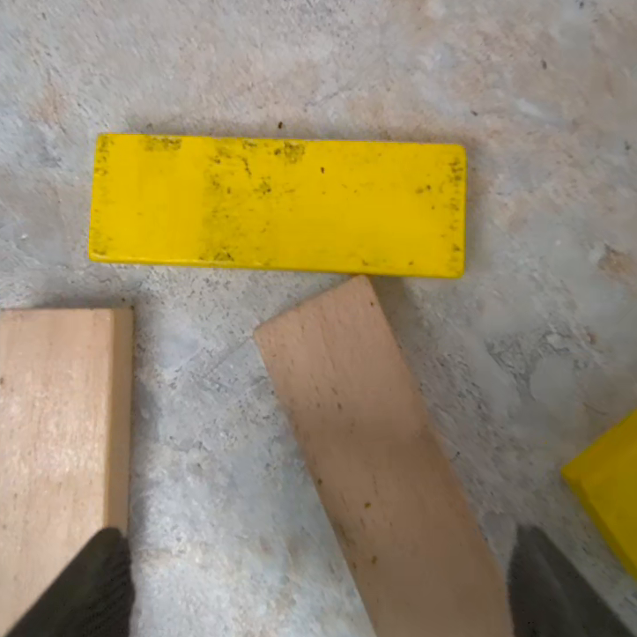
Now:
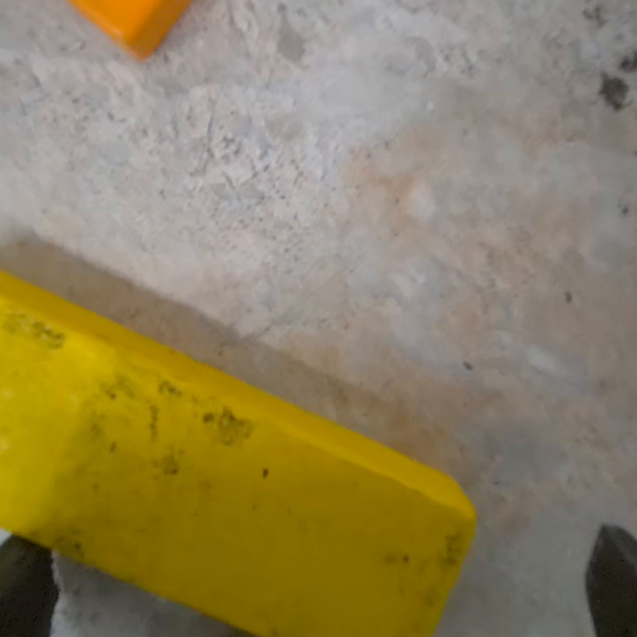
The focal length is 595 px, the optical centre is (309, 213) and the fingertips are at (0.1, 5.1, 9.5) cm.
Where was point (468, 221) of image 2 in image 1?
[468, 18]
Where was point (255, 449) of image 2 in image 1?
[311, 158]
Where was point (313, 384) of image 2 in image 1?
[367, 128]
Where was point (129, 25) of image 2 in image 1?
out of view
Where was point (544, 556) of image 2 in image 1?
[540, 245]
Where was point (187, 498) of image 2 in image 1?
[282, 202]
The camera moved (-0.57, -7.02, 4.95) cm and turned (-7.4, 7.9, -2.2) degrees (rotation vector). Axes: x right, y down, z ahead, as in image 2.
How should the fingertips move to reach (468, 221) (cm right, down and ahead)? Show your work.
Same point in image 1: (468, 18)
Lens distortion: small
With the camera's turn undone = (468, 18) rotated by (7.4, -7.9, 2.2) degrees = (397, -59)
Shift in y = -59 − 221 = -280 px
Pixels from centre = -59 − 213 = -272 px
Depth = (focal length × move down − pixels from centre × move ahead) ÷ shift = (595 × (-7.02) − (-272) × 4.95) ÷ (-280) = (-4176.9 − (-1346.4)) ÷ (-280) = -2830.5 ÷ (-280) = 10.1 cm
Right of the camera = (x − centre x) × depth ÷ focal length = (468 − 309) × 10.1 ÷ 595 = 2.7 cm
Down from the camera = (y − centre y) × depth ÷ focal length = (221 − 213) × 10.1 ÷ 595 = 0.1 cm
From the fingertips = (right, down, depth) − fingertips = (2.7, 0.1, 10.1) − (0.1, 5.1, 9.5) = (2.6, -5.0, 0.6) cm
Between the fingers? no
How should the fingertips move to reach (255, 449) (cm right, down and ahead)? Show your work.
Same point in image 1: (311, 158)
Lens distortion: small
With the camera's turn undone = (311, 158) rotated by (7.4, -7.9, 2.2) degrees = (231, 77)
Shift in y = 77 − 449 = -372 px
Pixels from centre = 77 − 213 = -136 px
Depth = (focal length × move down − pixels from centre × move ahead) ÷ shift = (595 × (-7.02) − (-136) × 4.95) ÷ (-372) = (-4176.9 − (-673.2)) ÷ (-372) = -3503.7 ÷ (-372) = 9.4 cm
Right of the camera ≈ -0.9 cm
Down from the camera ≈ 3.5 cm
From the fingertips = (right, down, depth) − fingertips = (-0.9, 3.5, 9.4) − (0.1, 5.1, 9.5) = (-1.0, -1.6, -0.1) cm
Between the fingers? maybe
